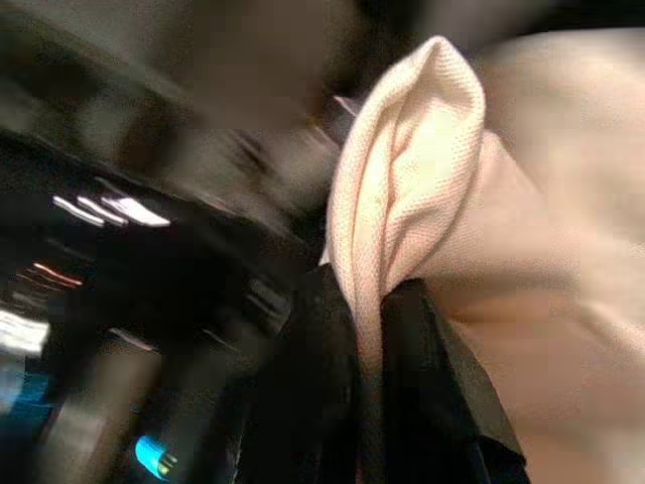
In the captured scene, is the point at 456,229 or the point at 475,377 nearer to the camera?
the point at 475,377

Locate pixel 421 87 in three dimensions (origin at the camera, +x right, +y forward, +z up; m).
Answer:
(0.018, 0.077, 0.029)

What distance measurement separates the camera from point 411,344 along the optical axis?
69 mm

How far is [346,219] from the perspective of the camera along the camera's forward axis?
0.067 metres

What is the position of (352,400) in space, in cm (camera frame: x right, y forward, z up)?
(0.4, 6.2, -2.4)

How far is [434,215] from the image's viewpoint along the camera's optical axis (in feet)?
0.264

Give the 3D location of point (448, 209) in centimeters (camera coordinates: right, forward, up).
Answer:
(2.4, 8.1, 0.6)

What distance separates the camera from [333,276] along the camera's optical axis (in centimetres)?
7.5

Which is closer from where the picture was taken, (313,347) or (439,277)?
(313,347)

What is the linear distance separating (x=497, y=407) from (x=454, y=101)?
53 mm

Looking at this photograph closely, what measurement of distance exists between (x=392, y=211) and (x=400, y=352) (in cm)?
2.5

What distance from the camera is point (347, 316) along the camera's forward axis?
0.070 m

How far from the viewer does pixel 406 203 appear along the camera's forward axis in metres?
0.077

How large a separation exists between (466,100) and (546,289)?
55 millimetres

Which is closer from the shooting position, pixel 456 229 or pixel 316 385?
pixel 316 385

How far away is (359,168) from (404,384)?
3.6 cm

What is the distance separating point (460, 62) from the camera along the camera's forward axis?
74 mm

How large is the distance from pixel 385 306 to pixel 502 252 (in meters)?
0.032

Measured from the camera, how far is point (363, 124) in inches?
2.87

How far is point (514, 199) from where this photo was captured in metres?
0.091
